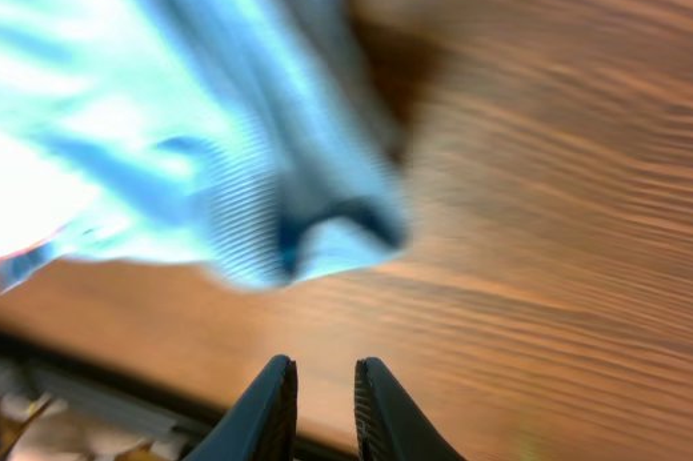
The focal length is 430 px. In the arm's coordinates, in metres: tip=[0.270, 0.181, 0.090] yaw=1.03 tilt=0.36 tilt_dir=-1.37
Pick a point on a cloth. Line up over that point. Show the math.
Cloth: at (145, 123)
Where the gripper would land: (391, 164)
Gap right in the picture ≈ -0.096 m
Gap up in the picture ≈ 0.011 m
Picture right, in the arm's axes = (cos(yaw), sin(yaw)) = (cos(1.03), sin(1.03)) = (0.515, 0.857)
Picture up, in the arm's axes = (-sin(yaw), cos(yaw)) = (-0.857, 0.515)
Move = gap right × picture right + gap up × picture up = -0.096 × (0.515, 0.857) + 0.011 × (-0.857, 0.515) = (-0.059, -0.077) m
New position = tip + move = (0.270, 0.181) + (-0.059, -0.077) = (0.211, 0.104) m
Length of the move = √((-0.059)² + (-0.077)²) = 0.097 m
Already lined up (within 0.02 m)? 0.097 ≥ 0.02, so no
